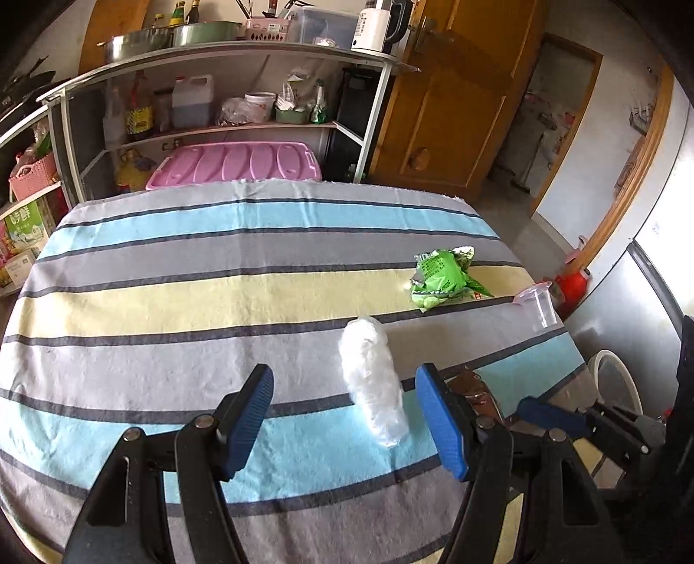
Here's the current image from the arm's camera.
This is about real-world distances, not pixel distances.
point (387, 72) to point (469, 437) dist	936 millimetres
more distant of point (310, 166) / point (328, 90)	Point (328, 90)
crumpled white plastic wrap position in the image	(375, 378)
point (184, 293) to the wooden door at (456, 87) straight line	1240 millimetres
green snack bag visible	Yes
